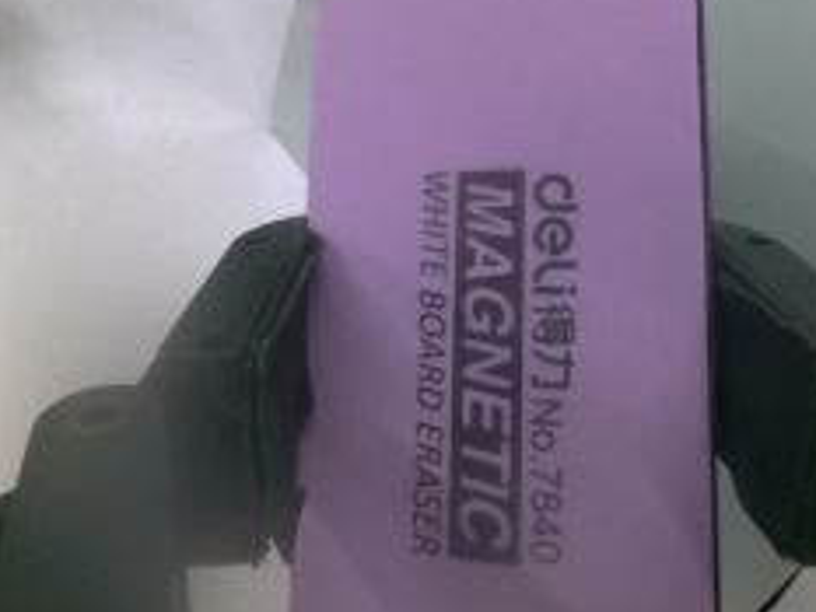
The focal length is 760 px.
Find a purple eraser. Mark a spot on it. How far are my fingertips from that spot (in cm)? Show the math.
Where the fingertips would meet: pixel (489, 271), depth ≈ 11.2 cm
Purple eraser: pixel (506, 529), depth ≈ 7.5 cm
Ahead = object depth − fingertip depth = 7.5 − 11.2 = -3.7 cm
Right of the fingertips ≈ -0.1 cm
Down from the fingertips ≈ 2.4 cm
Distance = √(ahead² + right² + down²) = √((-3.7)² + (-0.1)² + 2.4²) = 4.4 cm
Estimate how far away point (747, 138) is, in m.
0.137
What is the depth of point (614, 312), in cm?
7.6
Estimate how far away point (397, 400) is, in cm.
8.1
